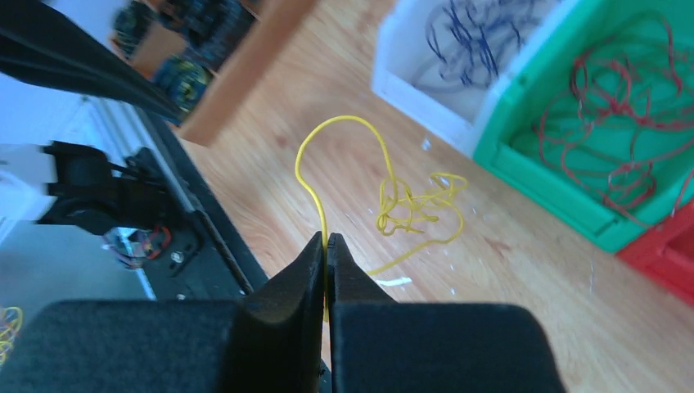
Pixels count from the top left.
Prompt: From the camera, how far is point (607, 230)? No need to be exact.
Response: Approximately 238 mm

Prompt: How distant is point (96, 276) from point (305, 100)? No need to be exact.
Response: Approximately 420 mm

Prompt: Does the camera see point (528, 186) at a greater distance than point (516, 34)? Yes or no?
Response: No

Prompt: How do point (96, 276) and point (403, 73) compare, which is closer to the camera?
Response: Point (403, 73)

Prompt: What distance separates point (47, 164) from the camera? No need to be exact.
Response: Approximately 353 mm

